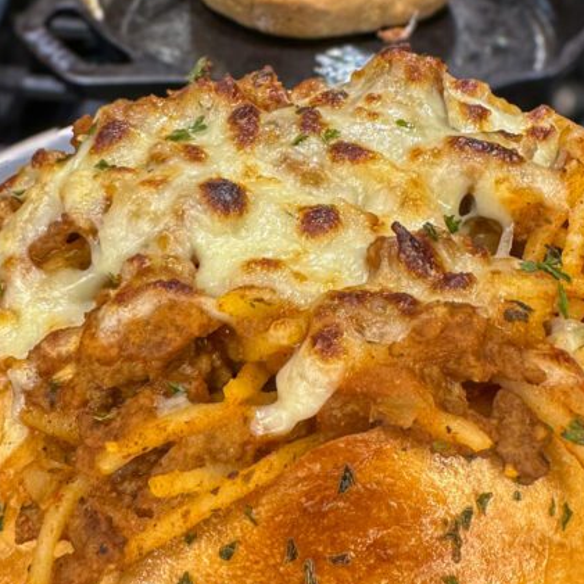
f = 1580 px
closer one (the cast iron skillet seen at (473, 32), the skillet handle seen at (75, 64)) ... the skillet handle
